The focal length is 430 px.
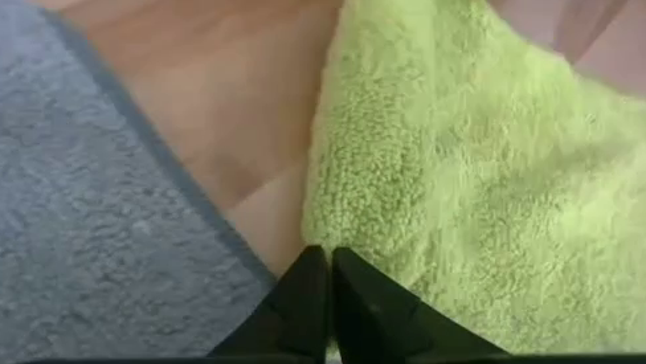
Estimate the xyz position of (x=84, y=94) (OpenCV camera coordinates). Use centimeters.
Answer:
(-6.2, -2.3, 10.6)

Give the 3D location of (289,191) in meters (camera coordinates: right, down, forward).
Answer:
(-0.010, 0.003, 0.122)

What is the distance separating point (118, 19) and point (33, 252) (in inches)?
2.83

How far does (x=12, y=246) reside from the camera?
8.7 centimetres

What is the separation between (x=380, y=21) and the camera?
0.138 metres

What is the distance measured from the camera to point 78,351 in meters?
0.085

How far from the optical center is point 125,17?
12.4cm

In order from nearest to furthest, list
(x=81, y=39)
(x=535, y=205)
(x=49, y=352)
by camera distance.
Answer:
1. (x=49, y=352)
2. (x=81, y=39)
3. (x=535, y=205)

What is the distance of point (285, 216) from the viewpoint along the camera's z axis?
118mm

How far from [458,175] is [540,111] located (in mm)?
56

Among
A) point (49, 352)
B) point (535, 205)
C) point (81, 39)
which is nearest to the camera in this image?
point (49, 352)

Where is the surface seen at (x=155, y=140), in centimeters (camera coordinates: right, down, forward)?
(-4.4, -1.1, 10.9)

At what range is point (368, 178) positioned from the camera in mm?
124

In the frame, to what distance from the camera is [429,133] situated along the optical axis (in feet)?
0.481

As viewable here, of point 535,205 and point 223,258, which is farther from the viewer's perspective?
point 535,205

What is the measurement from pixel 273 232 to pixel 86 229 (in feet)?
0.151

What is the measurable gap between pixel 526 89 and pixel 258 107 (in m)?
0.112

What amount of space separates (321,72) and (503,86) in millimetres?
76

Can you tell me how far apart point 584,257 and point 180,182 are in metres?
0.144

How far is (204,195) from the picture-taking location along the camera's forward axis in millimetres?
109

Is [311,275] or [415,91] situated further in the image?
[415,91]

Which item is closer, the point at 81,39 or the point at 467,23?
the point at 81,39

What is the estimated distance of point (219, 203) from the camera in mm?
113
